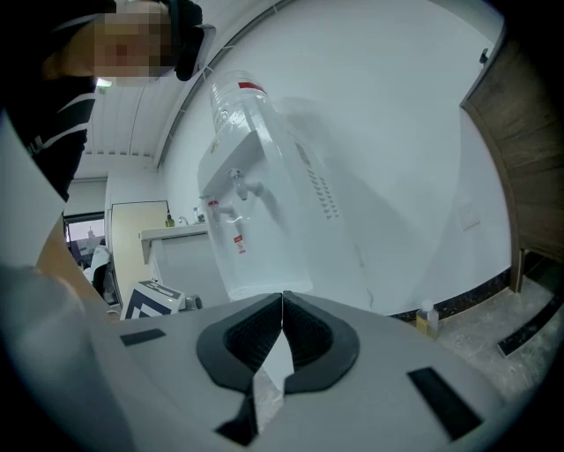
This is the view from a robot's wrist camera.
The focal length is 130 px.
How far into the scene is pixel (x=397, y=196), counting from the camera?
Answer:
348 millimetres
How far into the scene is the dispenser seen at (x=265, y=222), counting from the camera?
Answer:
264 millimetres
How far into the scene is pixel (x=206, y=189), counting from the camera?
Answer:
340 millimetres
How far into the scene is pixel (x=359, y=202), counting from the camera?
Answer:
418 millimetres
How far into the scene is pixel (x=171, y=139), counting from the camera?
Answer:
1738 millimetres
How far into the scene is pixel (x=162, y=261), counting from the camera?
Answer:
527 millimetres
Pixel (x=257, y=102): less than 440 millimetres from camera? Answer yes or no.
Answer:
yes
What's the distance from my viewpoint to pixel (x=294, y=318)?
Answer:
82 millimetres
